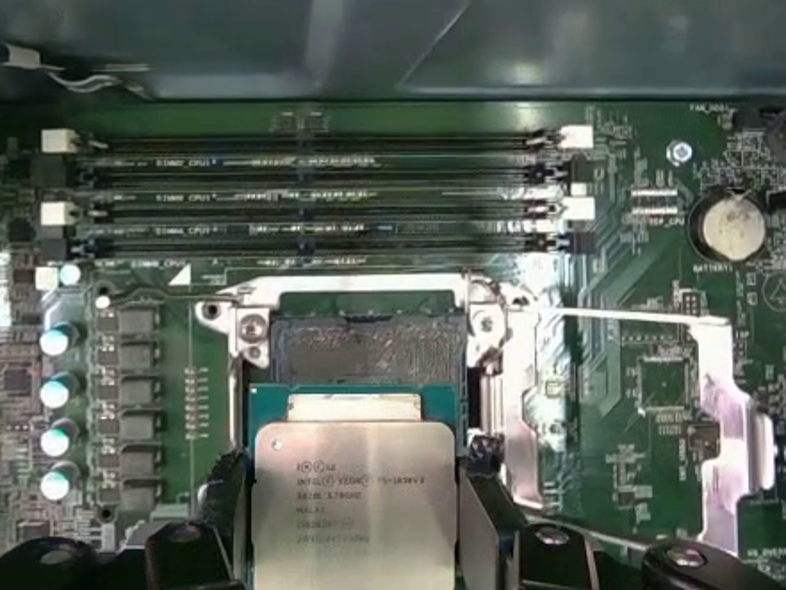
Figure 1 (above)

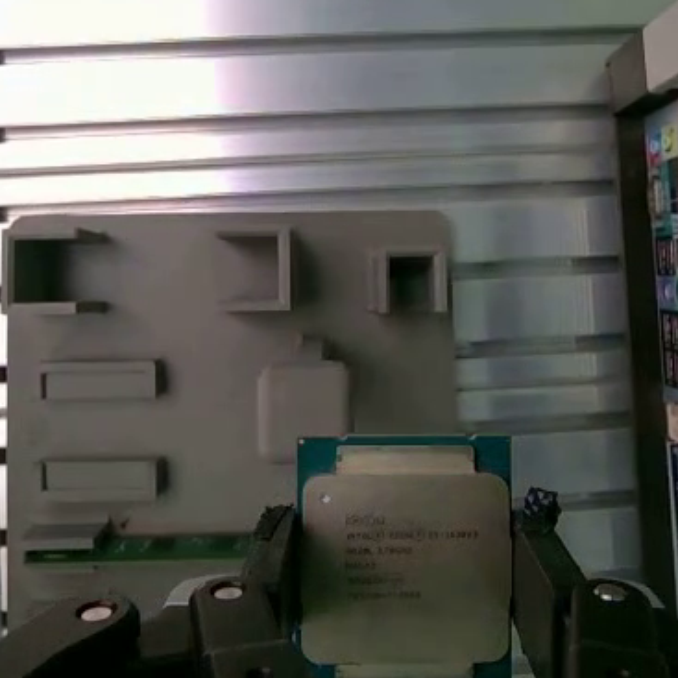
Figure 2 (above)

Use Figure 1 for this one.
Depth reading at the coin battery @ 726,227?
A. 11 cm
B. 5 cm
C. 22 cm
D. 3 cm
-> C. 22 cm
